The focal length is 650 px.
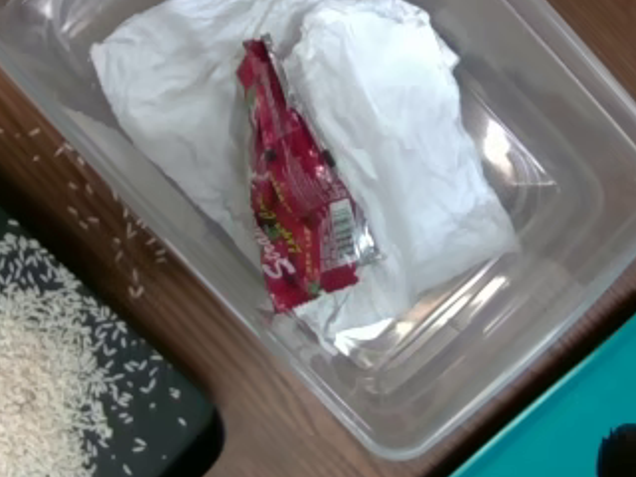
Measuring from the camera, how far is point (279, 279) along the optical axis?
31.2cm

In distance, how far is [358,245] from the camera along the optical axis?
342mm

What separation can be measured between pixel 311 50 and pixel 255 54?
0.031 meters

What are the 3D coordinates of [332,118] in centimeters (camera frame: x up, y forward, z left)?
(6.3, 33.5, -0.7)

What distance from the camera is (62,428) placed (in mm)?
364

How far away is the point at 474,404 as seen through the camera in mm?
279

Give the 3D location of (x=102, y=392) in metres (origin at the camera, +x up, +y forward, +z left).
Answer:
(-0.088, 0.365, 0.123)

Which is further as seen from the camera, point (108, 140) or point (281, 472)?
point (281, 472)

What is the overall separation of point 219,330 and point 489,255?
159 mm

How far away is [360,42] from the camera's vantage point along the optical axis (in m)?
0.335

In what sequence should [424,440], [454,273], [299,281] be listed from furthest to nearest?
[454,273]
[299,281]
[424,440]

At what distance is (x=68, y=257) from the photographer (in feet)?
1.198

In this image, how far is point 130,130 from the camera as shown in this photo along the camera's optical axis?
0.351 metres

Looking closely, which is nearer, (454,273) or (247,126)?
(247,126)

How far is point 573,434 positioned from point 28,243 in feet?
1.099

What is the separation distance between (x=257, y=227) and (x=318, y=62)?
92 millimetres

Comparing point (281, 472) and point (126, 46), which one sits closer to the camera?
point (126, 46)

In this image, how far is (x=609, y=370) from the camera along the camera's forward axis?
0.388 meters

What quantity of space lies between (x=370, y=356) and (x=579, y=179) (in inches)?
6.20

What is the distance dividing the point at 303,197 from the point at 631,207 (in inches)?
6.26

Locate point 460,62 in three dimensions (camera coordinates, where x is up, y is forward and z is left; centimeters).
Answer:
(9.9, 36.4, -8.0)

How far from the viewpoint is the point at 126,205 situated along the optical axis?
36.6cm

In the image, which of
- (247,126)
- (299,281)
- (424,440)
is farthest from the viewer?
(247,126)
